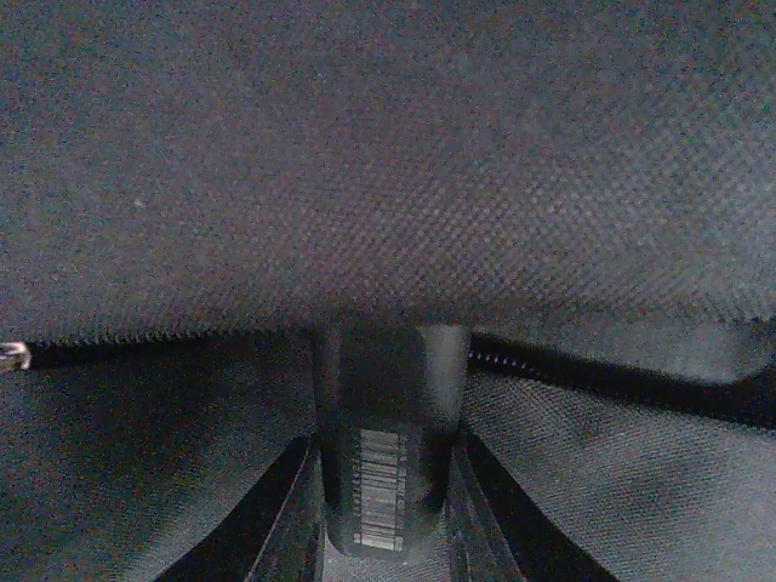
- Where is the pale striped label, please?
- On the dark smooth object
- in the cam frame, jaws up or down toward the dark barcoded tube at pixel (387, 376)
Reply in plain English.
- Nudge it up.
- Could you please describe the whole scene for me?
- A dark, smooth object with a pale striped label is between the gripper's fingers at the bottom of the view. Behind and above it is dark woven fabric with a zipper running across, which looks like part of a bag or case. The lighting is dim and the picture is grainy.
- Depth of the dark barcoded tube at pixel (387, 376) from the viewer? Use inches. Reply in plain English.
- Estimated at 2.9 in.
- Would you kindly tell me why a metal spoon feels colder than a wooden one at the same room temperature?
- Metal conducts heat away from your hand faster than wood does.
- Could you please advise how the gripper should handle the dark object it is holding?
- Grip gently and pull slowly.
